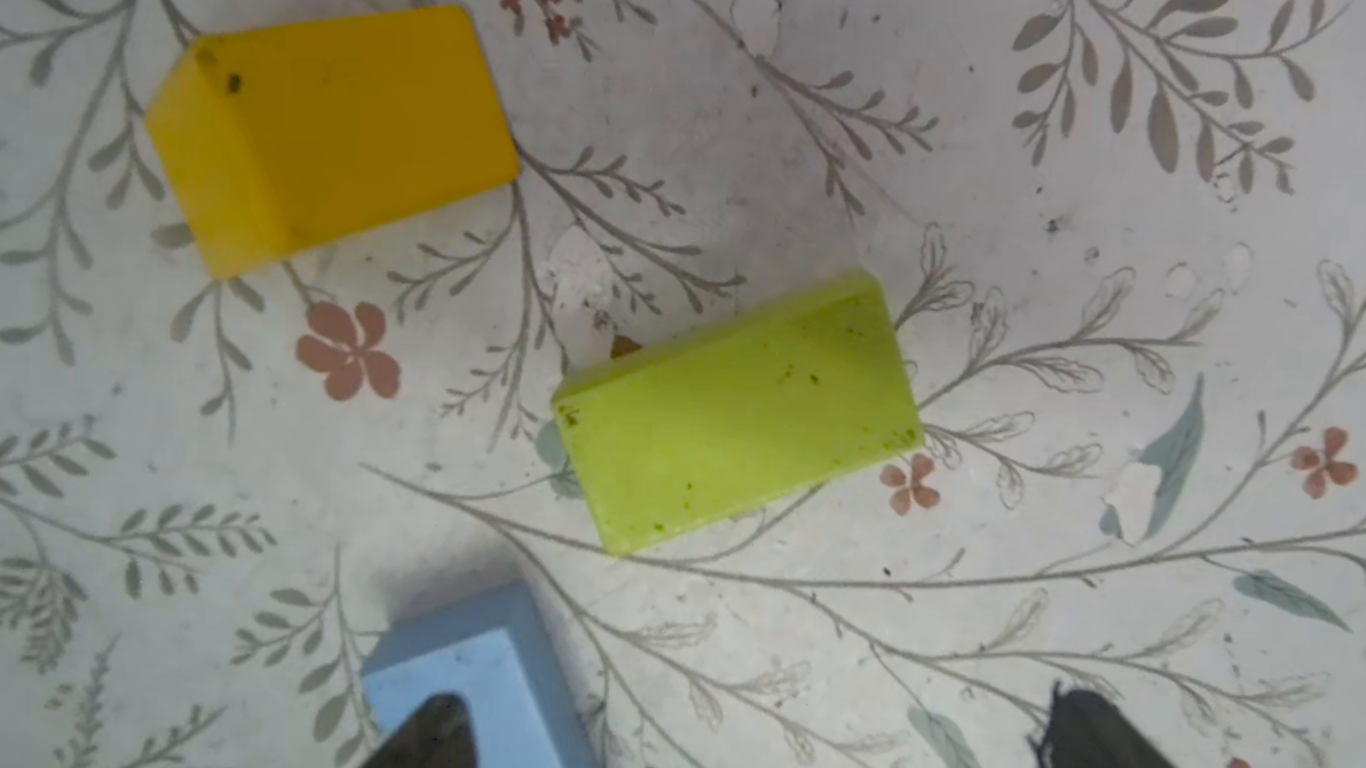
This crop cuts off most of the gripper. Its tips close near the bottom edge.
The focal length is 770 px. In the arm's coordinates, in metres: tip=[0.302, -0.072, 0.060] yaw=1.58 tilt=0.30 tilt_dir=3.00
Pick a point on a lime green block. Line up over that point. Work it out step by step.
Lime green block: at (725, 417)
Spot straight below the gripper: (752, 516)
Error right in the picture ≈ -0.005 m
Error up in the picture ≈ 0.024 m
Picture right, in the arm's axes = (cos(yaw), sin(yaw)) = (cos(1.58), sin(1.58)) = (-0.009, 1.000)
Picture up, in the arm's axes = (-sin(yaw), cos(yaw)) = (-1.000, -0.009)
Move = error right · picture right + error up · picture up = -0.005 · (-0.009, 1.000) + 0.024 · (-1.000, -0.009) = (-0.024, -0.005) m
New position = tip + move = (0.302, -0.072) + (-0.024, -0.005) = (0.278, -0.077) m
Length of the move = √((-0.024)² + (-0.005)²) = 0.025 m
Lined up before moving (within 0.02 m)? 0.025 ≥ 0.02, so no
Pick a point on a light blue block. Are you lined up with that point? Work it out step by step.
Light blue block: at (473, 651)
Spot straight below the gripper: (752, 516)
Error right in the picture ≈ -0.050 m
Error up in the picture ≈ -0.017 m
Picture right, in the arm's axes = (cos(yaw), sin(yaw)) = (cos(1.58), sin(1.58)) = (-0.009, 1.000)
Picture up, in the arm's axes = (-sin(yaw), cos(yaw)) = (-1.000, -0.009)
Move = error right · picture right + error up · picture up = -0.050 · (-0.009, 1.000) + (-0.017) · (-1.000, -0.009) = (0.017, -0.050) m
New position = tip + move = (0.302, -0.072) + (0.017, -0.050) = (0.319, -0.122) m
Length of the move = √(0.017² + (-0.050)²) = 0.053 m
Lined up (within 0.02 m)? 0.053 ≥ 0.02, so no
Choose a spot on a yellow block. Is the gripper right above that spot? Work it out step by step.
Yellow block: at (321, 131)
Spot straight below the gripper: (752, 516)
Error right in the picture ≈ -0.064 m
Error up in the picture ≈ 0.070 m
Picture right, in the arm's axes = (cos(yaw), sin(yaw)) = (cos(1.58), sin(1.58)) = (-0.009, 1.000)
Picture up, in the arm's axes = (-sin(yaw), cos(yaw)) = (-1.000, -0.009)
Move = error right · picture right + error up · picture up = -0.064 · (-0.009, 1.000) + 0.070 · (-1.000, -0.009) = (-0.069, -0.065) m
New position = tip + move = (0.302, -0.072) + (-0.069, -0.065) = (0.233, -0.137) m
Length of the move = √((-0.069)² + (-0.065)²) = 0.095 m
Lined up (within 0.02 m)? 0.095 ≥ 0.02, so no
